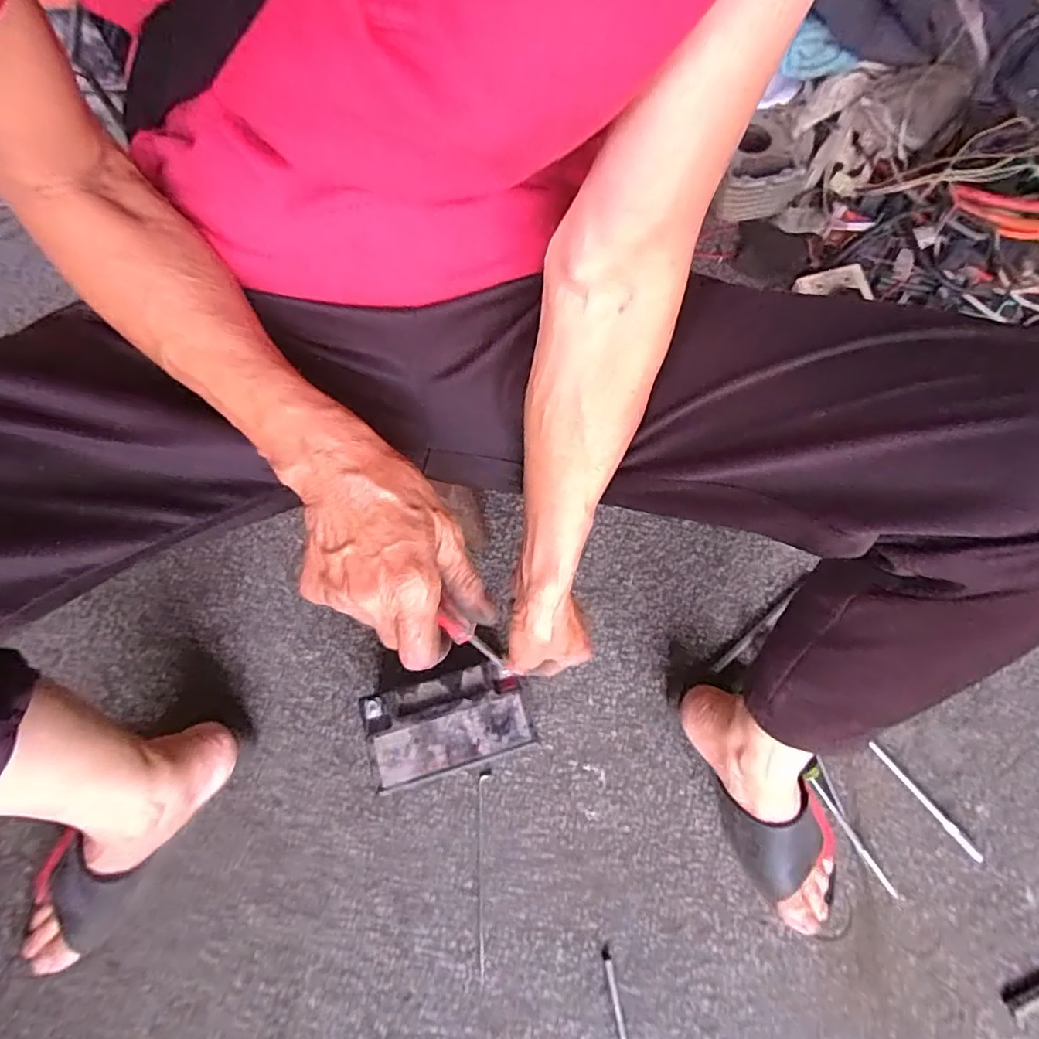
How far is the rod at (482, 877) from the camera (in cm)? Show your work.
Edge pixels: (486, 770), (479, 983)
Actual span ≈ 20.2 cm
Span in the image = √((486 − 479)² + (983 − 770)²) = 213 px
Focal length ≈ 560 px
Distance = focal length × actual span / span in the image = 560 × 20.2 / 213 = 53.1 cm
